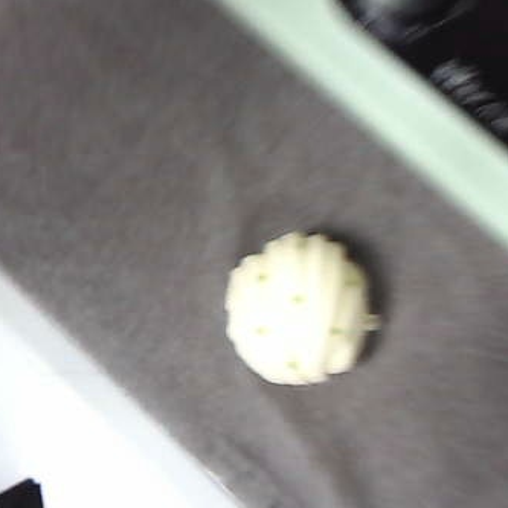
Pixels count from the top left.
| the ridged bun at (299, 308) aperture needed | 5.6 centimeters |
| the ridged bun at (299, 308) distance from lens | 24.7 centimeters |
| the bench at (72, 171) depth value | 29.5 centimeters |
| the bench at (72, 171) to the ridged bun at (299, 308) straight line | 12.4 centimeters |
